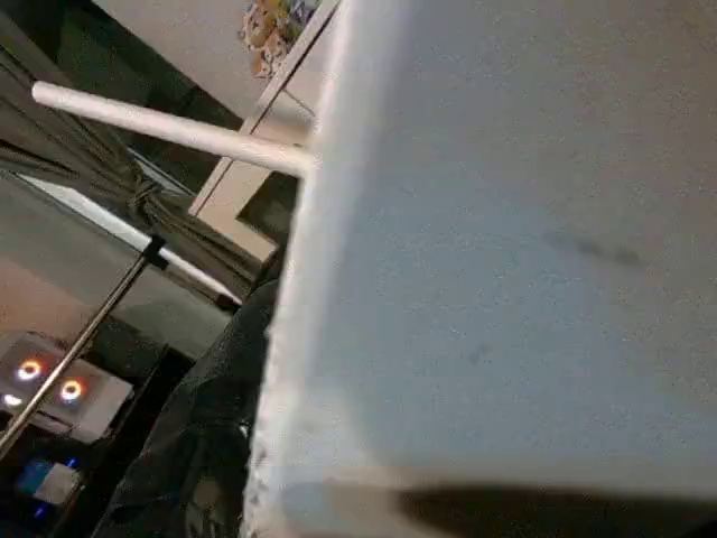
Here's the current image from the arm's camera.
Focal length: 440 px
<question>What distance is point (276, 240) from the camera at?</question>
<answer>Estimated at 0.890 m.</answer>
